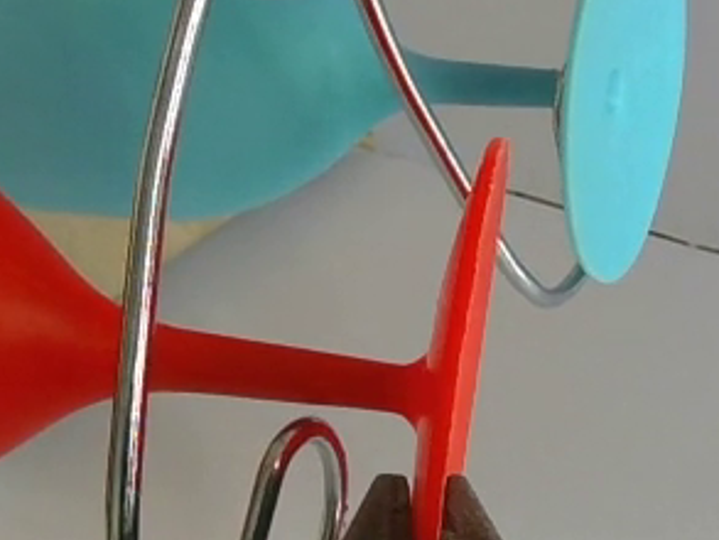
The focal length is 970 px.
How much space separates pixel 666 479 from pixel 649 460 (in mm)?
15

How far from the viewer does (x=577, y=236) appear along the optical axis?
17.6cm

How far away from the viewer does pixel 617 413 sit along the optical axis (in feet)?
1.667

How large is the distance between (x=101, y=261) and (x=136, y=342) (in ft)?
1.487

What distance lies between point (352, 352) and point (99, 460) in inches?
6.06

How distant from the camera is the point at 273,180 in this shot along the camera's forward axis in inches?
9.19

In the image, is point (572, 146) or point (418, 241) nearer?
point (572, 146)

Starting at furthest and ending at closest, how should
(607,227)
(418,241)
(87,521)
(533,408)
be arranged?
(418,241), (533,408), (87,521), (607,227)

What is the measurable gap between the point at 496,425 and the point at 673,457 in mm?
93

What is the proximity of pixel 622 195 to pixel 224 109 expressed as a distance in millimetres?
87

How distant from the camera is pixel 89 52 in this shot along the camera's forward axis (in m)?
0.217

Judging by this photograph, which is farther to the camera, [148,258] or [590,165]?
[590,165]

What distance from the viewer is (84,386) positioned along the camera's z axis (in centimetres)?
14.3

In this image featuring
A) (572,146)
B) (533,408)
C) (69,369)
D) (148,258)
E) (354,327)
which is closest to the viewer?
(148,258)

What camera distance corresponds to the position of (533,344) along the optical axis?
1.840 feet

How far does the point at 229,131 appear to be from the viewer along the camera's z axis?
21.8 centimetres

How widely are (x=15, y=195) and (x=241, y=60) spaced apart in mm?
77

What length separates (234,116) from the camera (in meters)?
0.216

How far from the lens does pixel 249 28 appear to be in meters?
0.211

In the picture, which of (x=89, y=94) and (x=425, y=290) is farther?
(x=425, y=290)

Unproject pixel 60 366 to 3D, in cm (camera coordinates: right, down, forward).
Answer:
(-4.3, 1.4, 14.1)

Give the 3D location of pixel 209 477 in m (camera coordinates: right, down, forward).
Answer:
(-0.076, 0.106, 0.489)

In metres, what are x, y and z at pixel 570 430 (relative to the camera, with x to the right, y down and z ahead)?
(0.112, 0.085, 0.500)
